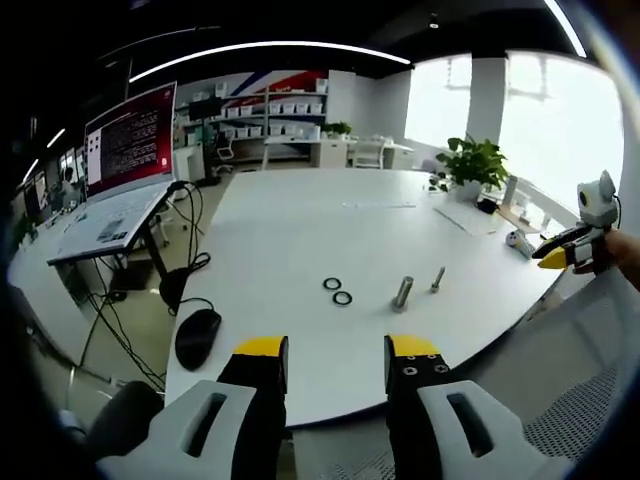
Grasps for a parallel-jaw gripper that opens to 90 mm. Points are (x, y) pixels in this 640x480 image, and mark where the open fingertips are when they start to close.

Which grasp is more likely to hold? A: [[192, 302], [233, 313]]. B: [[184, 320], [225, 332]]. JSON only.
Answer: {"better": "B", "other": "misses"}

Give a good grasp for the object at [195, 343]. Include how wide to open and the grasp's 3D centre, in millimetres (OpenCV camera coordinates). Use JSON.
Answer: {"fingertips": [[173, 339], [218, 352]], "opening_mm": 90, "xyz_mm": [-208, 151, 244]}

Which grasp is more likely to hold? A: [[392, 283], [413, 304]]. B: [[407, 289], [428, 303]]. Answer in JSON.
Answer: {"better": "A", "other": "finger_hits_object"}

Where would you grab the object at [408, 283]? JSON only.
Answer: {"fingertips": [[393, 289], [414, 297]]}

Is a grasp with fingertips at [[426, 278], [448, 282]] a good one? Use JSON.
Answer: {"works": true}

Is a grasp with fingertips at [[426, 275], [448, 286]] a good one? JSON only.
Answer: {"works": true}

